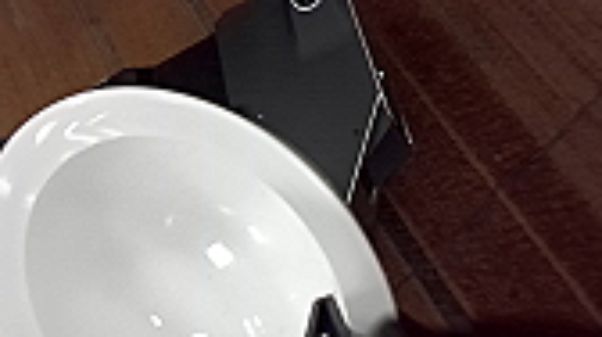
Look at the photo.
### Estimate the distance from the camera to the white bowl seen at <170, 224>. (in centimeters)
17.4

### Estimate the distance from the camera to point <496, 134>. (in centimeters)
66.2

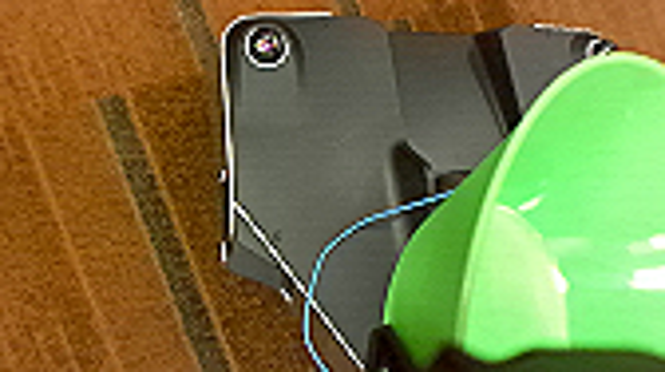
### Estimate the distance from the camera to the green bowl seen at <556, 227>. (in centimeters)
17.2

### Estimate the distance from the camera to point <81, 330>. (in centimeters)
63.7

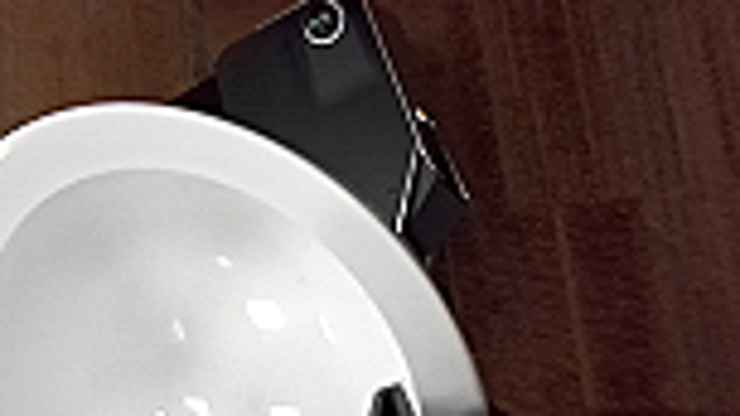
### Estimate the distance from the camera to the white bowl seen at <181, 297>. (in centimeters)
17.7

### Estimate the distance from the camera to point <374, 181>. (in centimeters)
51.4

